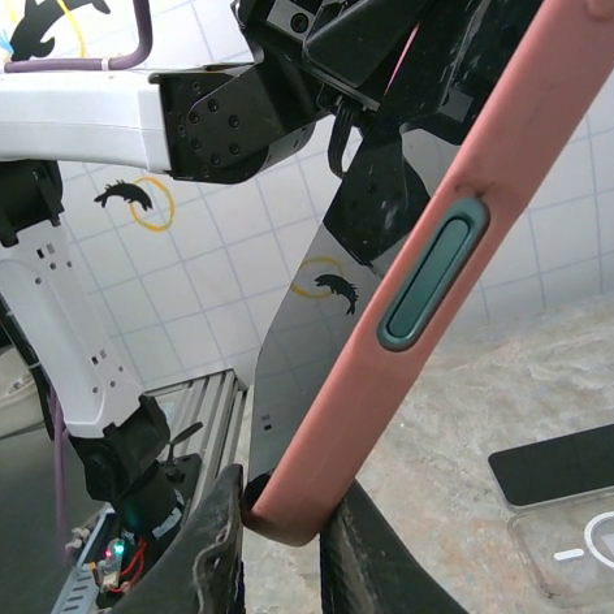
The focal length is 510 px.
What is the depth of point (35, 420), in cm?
87.9
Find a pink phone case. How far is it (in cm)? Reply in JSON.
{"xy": [465, 185], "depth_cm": 6.1}
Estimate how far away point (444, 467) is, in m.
0.494
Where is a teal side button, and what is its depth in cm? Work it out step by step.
Location: (431, 292)
Endpoints: (388, 349), (479, 199)
Span in pixels = √((479 - 388)² + (349 - 199)²) = 175 px
Real span ≈ 2.2 cm
Distance from the camera = focal length · real span / span in pixels = 510 · 2.2 / 175 = 6.4 cm
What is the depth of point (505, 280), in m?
0.757
